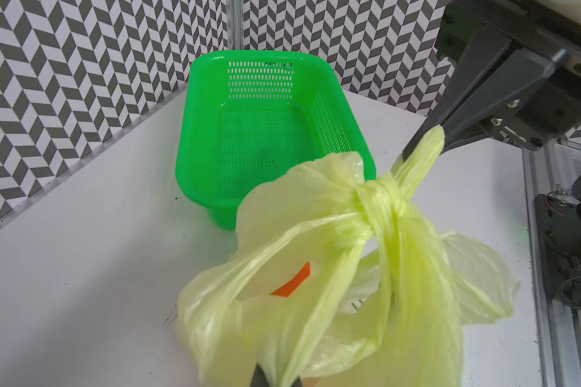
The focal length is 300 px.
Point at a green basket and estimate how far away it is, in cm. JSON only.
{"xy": [268, 117], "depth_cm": 61.1}
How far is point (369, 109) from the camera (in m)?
0.660
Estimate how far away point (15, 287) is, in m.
0.379
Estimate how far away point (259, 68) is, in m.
0.595
